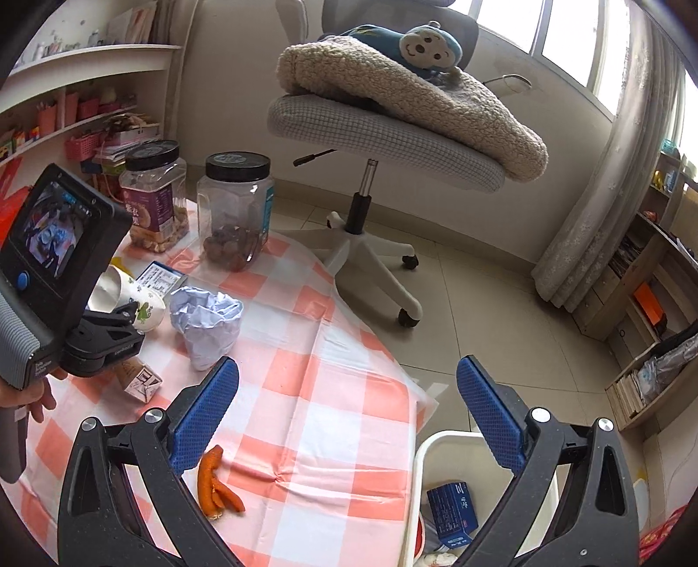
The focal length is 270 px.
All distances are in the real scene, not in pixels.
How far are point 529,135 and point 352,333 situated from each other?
50.5cm

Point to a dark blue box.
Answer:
(452, 513)

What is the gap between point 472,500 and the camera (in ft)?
1.060

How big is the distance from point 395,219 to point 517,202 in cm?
62.3

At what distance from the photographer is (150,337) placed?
0.831 ft

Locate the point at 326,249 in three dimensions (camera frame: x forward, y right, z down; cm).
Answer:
(77.4, -6.4, -10.3)

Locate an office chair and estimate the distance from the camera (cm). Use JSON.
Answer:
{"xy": [384, 144], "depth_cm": 36.2}

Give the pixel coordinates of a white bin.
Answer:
(425, 462)

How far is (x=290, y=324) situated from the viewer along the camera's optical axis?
32.9 centimetres

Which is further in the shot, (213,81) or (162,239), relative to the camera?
(213,81)

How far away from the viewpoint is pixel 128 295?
0.642 feet

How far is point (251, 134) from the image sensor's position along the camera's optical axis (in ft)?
3.424

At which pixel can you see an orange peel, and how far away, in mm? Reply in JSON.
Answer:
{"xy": [214, 480], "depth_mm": 159}

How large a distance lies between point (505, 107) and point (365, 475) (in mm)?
607

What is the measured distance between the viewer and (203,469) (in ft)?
0.528

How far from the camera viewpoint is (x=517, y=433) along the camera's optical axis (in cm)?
6.1

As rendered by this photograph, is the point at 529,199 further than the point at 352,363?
Yes

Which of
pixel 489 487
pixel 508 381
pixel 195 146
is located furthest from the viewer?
pixel 195 146

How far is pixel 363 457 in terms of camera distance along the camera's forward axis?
22.3 centimetres

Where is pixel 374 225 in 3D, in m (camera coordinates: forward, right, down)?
(1.230, 0.120, -0.279)

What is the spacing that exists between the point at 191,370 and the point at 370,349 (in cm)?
23.0
